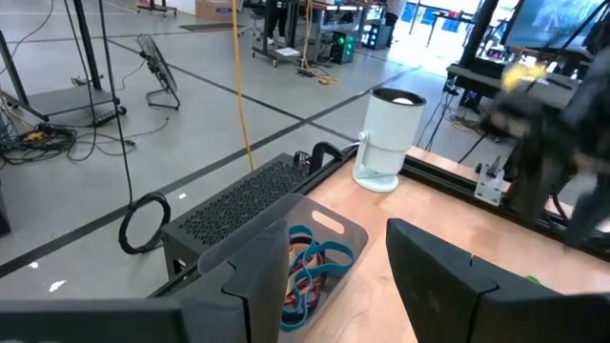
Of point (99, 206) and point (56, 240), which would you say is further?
point (99, 206)

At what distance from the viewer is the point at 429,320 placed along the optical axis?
0.252 feet

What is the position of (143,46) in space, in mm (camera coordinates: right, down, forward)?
(-1392, -1090, 2595)

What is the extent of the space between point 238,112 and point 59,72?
182.2 cm

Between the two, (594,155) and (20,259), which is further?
(20,259)

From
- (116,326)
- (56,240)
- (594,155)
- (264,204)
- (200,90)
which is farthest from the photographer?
(200,90)

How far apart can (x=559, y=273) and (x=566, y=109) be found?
0.385m

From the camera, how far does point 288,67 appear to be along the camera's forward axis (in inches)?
175.24

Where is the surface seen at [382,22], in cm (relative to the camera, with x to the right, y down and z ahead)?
(130.9, -265.4, 534.6)

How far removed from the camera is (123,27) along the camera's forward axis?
4.891 metres

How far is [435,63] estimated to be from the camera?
551.6cm

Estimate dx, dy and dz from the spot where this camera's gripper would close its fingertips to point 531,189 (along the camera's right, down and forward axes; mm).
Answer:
(188, -6, 160)

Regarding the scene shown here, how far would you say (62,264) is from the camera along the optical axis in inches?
52.53

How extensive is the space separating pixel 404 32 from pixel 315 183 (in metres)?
5.863

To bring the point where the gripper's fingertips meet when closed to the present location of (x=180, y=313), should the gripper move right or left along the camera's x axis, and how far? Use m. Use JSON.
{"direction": "left", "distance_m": 0.025}

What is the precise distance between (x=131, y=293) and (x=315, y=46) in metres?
4.357

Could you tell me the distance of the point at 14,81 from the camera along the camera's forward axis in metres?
2.115

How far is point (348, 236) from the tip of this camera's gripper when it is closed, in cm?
34.4

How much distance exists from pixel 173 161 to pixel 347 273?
1977 millimetres

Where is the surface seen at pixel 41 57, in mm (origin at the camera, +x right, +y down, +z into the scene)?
(-2829, -1245, 3248)

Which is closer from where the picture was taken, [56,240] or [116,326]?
[116,326]

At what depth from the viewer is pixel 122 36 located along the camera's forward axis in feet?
14.587

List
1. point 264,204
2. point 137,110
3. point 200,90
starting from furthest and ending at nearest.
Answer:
point 200,90, point 137,110, point 264,204

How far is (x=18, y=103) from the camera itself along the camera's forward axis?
2210 mm

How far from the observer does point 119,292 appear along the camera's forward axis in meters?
1.267

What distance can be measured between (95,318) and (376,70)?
534.1cm

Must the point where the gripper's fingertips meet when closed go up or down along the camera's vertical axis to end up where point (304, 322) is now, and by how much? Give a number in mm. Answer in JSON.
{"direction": "down", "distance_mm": 162}
